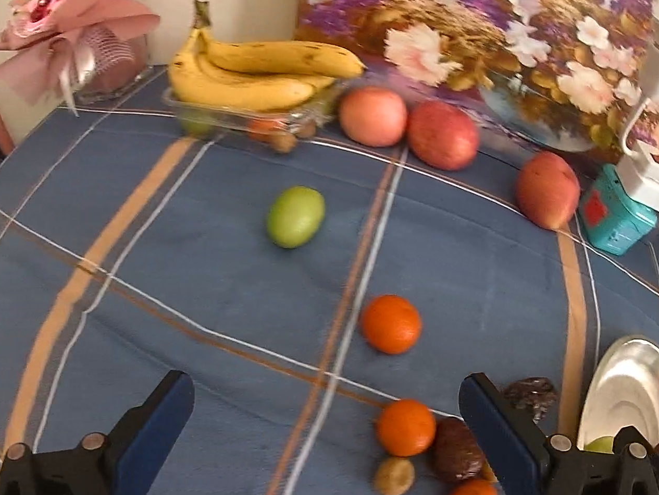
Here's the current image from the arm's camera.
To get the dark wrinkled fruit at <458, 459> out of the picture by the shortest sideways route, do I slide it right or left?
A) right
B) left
A

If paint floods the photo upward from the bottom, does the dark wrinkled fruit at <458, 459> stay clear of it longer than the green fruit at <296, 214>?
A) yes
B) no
B

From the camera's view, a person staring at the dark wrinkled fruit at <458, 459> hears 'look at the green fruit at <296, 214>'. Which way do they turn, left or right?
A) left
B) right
A

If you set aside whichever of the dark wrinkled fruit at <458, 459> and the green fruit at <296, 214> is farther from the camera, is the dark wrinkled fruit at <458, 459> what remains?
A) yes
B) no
A

